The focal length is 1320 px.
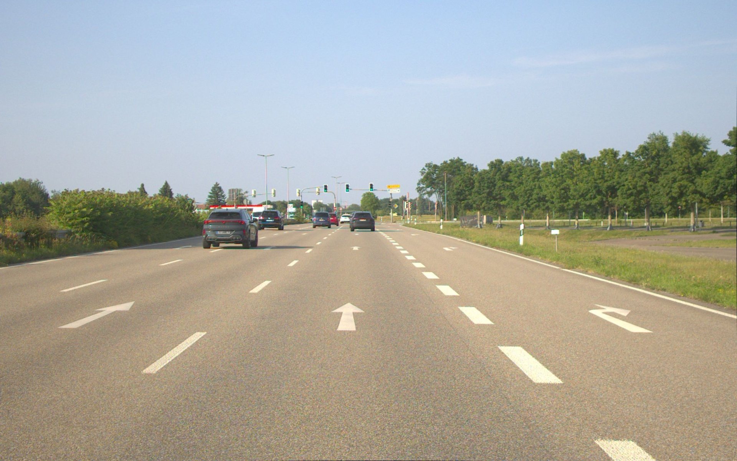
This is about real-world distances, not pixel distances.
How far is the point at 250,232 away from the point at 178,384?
3862cm

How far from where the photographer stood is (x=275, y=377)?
1210cm

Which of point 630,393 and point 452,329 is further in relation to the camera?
point 452,329

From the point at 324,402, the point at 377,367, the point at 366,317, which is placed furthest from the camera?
the point at 366,317

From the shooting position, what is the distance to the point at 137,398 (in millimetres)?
10615

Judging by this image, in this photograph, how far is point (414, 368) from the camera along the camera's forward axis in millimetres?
12694

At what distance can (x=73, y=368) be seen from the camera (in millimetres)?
12427

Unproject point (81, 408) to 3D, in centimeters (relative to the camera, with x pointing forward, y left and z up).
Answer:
(1006, 217, -139)

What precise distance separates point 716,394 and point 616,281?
17.6 meters

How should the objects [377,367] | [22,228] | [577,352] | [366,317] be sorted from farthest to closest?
1. [22,228]
2. [366,317]
3. [577,352]
4. [377,367]

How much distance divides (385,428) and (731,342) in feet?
23.9

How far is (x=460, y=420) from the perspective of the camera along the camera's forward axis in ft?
31.7

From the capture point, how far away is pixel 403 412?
10.1m

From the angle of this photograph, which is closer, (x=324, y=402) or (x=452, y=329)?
(x=324, y=402)

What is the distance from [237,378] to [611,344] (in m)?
5.20

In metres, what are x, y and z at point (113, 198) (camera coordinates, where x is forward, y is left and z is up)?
(51.83, 9.97, 1.08)

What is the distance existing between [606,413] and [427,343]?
5.38 metres

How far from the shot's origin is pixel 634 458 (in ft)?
27.0

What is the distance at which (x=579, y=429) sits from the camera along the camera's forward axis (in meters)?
9.32

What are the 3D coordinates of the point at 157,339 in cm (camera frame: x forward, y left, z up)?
(1537, 243, -132)

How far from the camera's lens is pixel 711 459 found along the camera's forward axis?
827 centimetres

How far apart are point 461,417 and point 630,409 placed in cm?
140

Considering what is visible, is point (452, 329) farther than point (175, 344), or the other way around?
point (452, 329)
